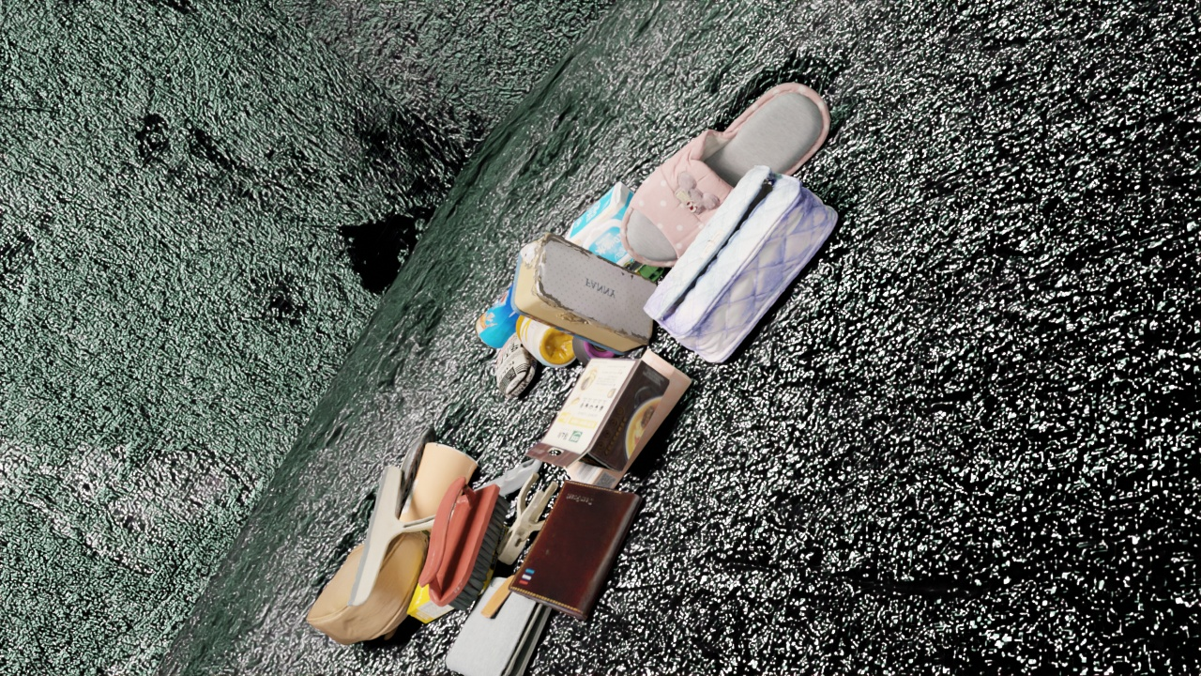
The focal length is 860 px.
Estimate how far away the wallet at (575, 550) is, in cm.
80.0
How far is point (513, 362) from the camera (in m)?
1.26
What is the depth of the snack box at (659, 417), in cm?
88.5
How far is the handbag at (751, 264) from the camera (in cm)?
84.6
